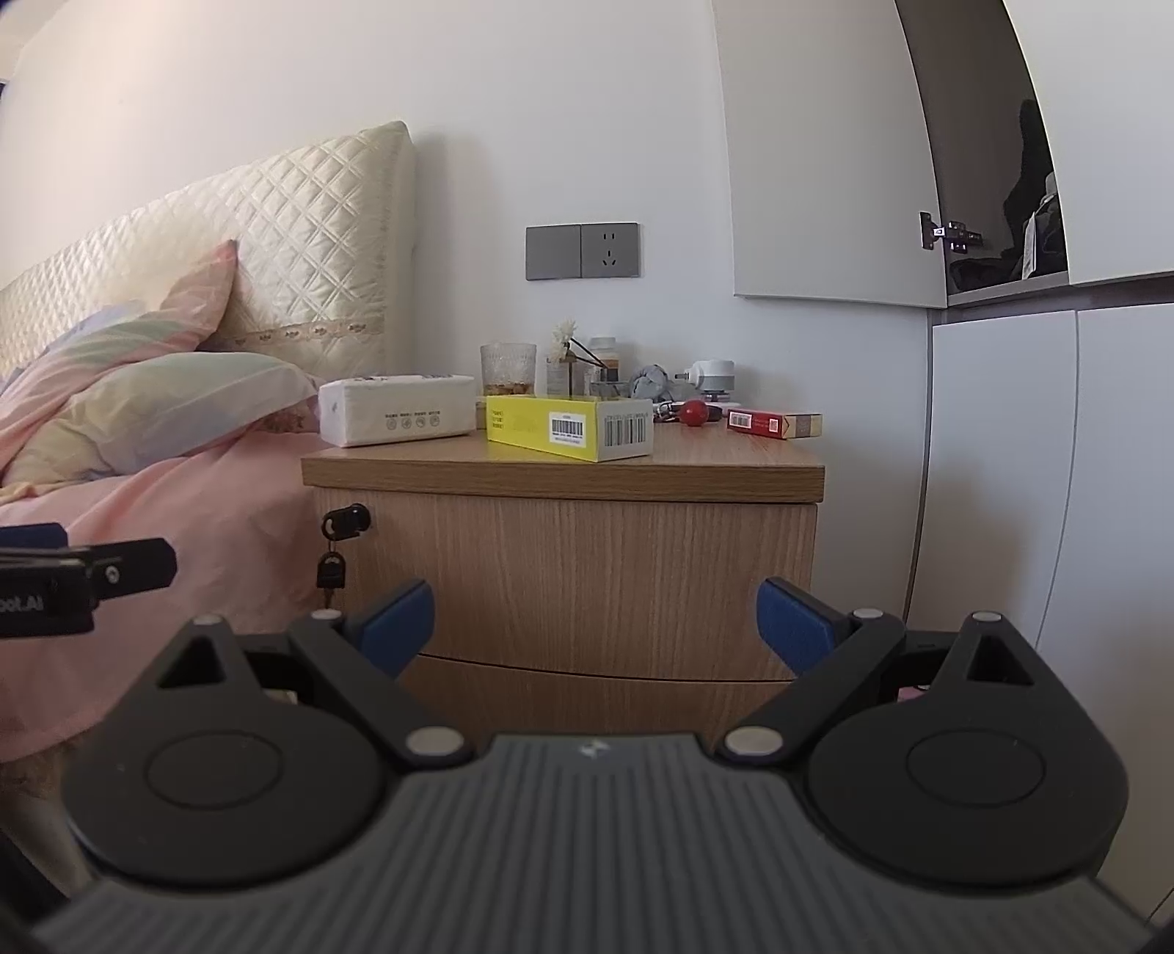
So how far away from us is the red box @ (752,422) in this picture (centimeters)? 50.0 centimeters.
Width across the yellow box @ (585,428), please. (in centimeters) 3.9 centimeters.
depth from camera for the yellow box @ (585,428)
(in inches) 14.3 inches.
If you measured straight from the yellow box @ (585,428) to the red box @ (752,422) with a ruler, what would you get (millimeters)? 207 millimeters.
